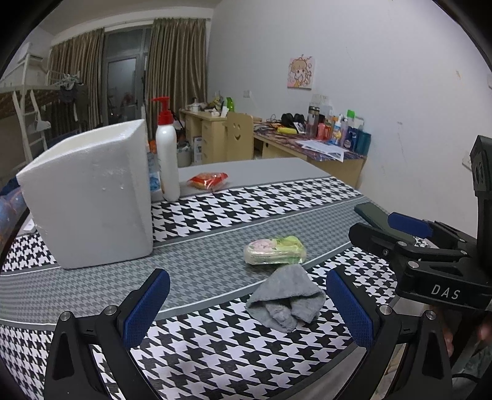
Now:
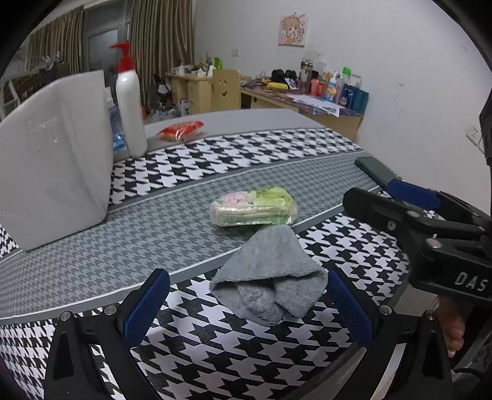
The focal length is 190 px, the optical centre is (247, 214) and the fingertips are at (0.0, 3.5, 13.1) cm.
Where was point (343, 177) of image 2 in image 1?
[343, 223]
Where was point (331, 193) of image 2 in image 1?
[332, 238]
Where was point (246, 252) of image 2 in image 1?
[271, 282]
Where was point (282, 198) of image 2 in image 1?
[296, 245]
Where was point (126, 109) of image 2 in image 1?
[165, 158]
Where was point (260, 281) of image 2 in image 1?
[282, 300]
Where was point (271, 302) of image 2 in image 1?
[289, 314]
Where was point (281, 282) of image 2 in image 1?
[295, 300]
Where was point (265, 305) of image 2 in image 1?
[285, 316]
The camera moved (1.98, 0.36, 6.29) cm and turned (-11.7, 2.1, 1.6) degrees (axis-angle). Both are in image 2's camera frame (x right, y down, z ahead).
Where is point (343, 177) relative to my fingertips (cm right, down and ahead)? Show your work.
In image 1: (343, 223)
Lens distortion: too large to triangulate
Estimated depth ≈ 25.9 cm
Right of the camera ≈ 14.7 cm
Down from the camera ≈ -5.7 cm
From the fingertips = (right, down, depth) - fingertips = (14.7, -5.7, 25.9) - (0.0, 3.5, 13.1) = (14.7, -9.2, 12.8) cm
If I closed now, would that point be between the fingertips? no
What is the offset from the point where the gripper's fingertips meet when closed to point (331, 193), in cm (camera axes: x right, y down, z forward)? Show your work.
In image 1: (332, 238)
Lens distortion: small
With the camera's turn undone = (332, 238) rotated by (11.7, -2.1, -1.6) degrees = (324, 197)
Parallax in x = 324 - 331 = -7 px, too small to triangulate
Estimated depth ≈ 22.5 cm
Right of the camera ≈ 10.7 cm
Down from the camera ≈ -2.7 cm
From the fingertips = (right, down, depth) - fingertips = (10.7, -2.7, 22.5) - (0.0, 3.5, 13.1) = (10.7, -6.2, 9.4) cm
If I closed now, would that point be between the fingertips? no
